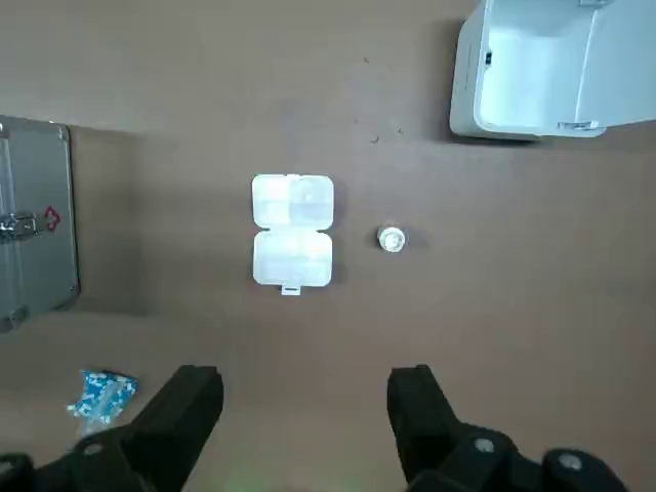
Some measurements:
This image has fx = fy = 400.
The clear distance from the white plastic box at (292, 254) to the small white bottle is 0.062 m.
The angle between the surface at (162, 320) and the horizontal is 0°.
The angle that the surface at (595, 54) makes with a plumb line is 2°.
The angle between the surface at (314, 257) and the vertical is 82°.
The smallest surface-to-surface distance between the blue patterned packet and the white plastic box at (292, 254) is 0.259 m.
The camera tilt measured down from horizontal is 79°.
